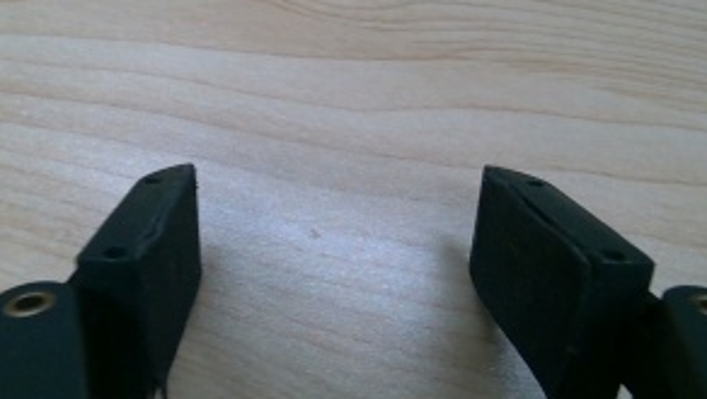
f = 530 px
### Any idea how far the point at 550,366 is from the point at 616,97 (centimeters)?
8.7

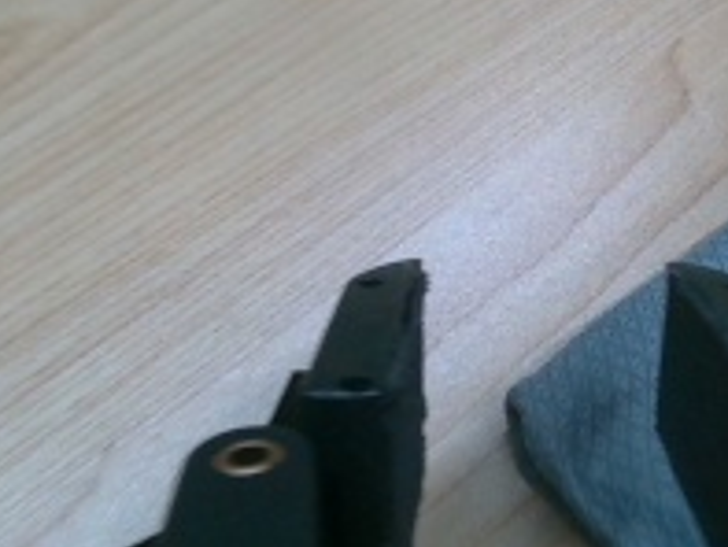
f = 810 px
### Any idea how far the point at 519,38 is from the point at 116,430 (centimeters)?
10.8

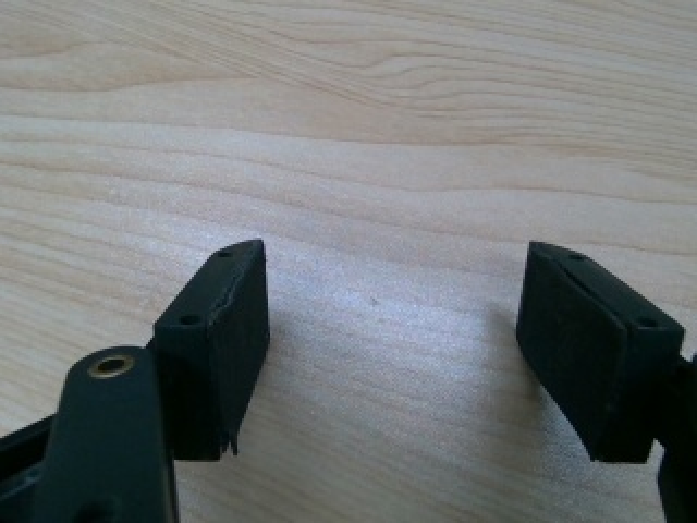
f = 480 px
### Any idea how far the point at 484,478 is from the point at 340,286 (centimeters)?
5.1

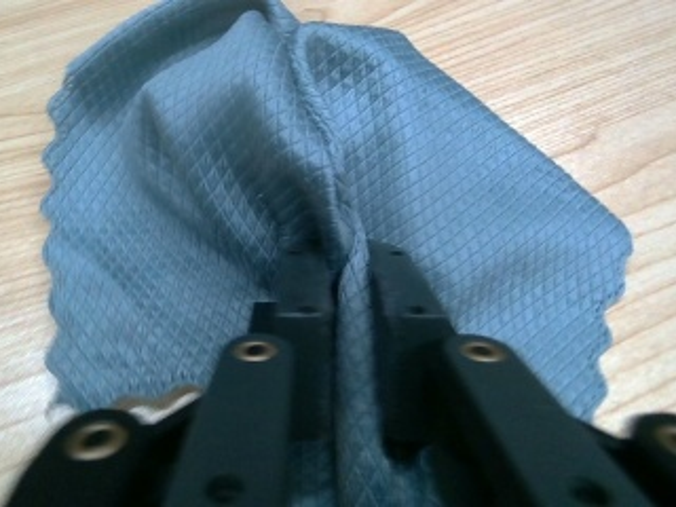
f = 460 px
### Any idea how far the point at 467,45 is from the point at 491,220 (centimeters)?
9.3

